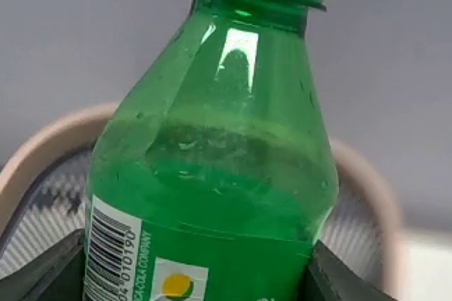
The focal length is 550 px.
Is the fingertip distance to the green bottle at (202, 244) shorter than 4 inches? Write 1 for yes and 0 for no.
1
